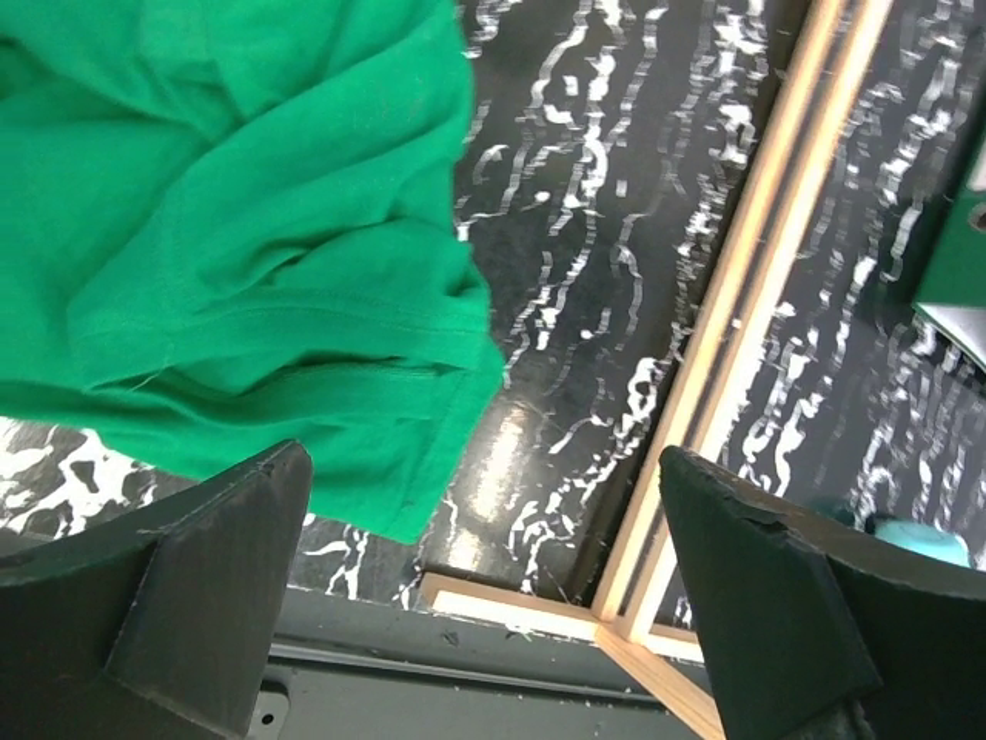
The t-shirt at (238,276): how far in front of the fingers, along the direction the hand points?
a) 8 cm
b) 5 cm
a) 8 cm
left or right of the gripper, the t-shirt at (238,276)?
a) left
b) right
a) left
